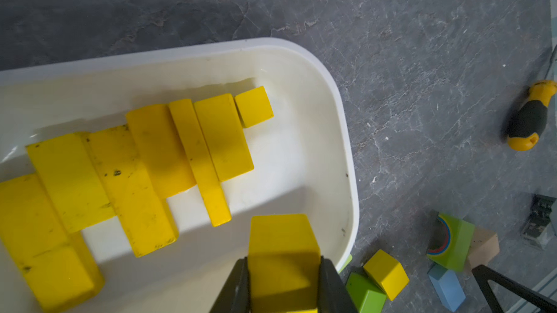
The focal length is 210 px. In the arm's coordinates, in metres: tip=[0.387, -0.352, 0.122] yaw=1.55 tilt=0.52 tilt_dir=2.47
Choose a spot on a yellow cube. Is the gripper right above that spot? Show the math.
Yellow cube: pixel (282, 238)
Going straight down, the gripper lands at: (282, 272)
Error right in the picture ≈ 0.001 m
Error up in the picture ≈ 0.015 m
Picture right, in the arm's axes = (cos(yaw), sin(yaw)) = (cos(1.55), sin(1.55)) = (0.021, 1.000)
Picture up, in the arm's axes = (-sin(yaw), cos(yaw)) = (-1.000, 0.021)
Move = error right × picture right + error up × picture up = 0.001 × (0.021, 1.000) + 0.015 × (-1.000, 0.021) = (-0.015, 0.001) m
Target = tip + move = (0.387, -0.352) + (-0.015, 0.001) = (0.372, -0.351) m
Distance to move = √((-0.015)² + 0.001²) = 0.015 m
Lined up (within 0.02 m)? 0.015 < 0.02, so yes
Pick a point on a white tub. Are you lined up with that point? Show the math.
White tub: pixel (335, 104)
Going straight down, the gripper lands at: (282, 272)
Error right in the picture ≈ 0.052 m
Error up in the picture ≈ 0.080 m
Picture right, in the arm's axes = (cos(yaw), sin(yaw)) = (cos(1.55), sin(1.55)) = (0.021, 1.000)
Picture up, in the arm's axes = (-sin(yaw), cos(yaw)) = (-1.000, 0.021)
Move = error right × picture right + error up × picture up = 0.052 × (0.021, 1.000) + 0.080 × (-1.000, 0.021) = (-0.079, 0.054) m
Target = tip + move = (0.387, -0.352) + (-0.079, 0.054) = (0.308, -0.298) m
Distance to move = √((-0.079)² + 0.054²) = 0.096 m
Lined up (within 0.02 m)? 0.096 ≥ 0.02, so no
